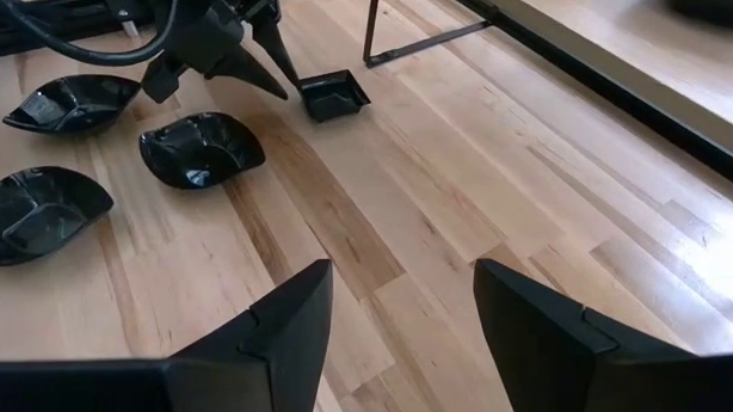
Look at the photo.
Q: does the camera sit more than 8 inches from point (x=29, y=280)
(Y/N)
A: Y
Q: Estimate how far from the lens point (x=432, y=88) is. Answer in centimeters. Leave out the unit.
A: 42.6
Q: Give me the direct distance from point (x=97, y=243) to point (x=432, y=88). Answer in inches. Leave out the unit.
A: 13.7
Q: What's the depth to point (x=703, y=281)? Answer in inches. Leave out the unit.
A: 11.5
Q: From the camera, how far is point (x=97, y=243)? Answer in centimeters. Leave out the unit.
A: 29.5
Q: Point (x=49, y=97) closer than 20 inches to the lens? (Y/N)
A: Y
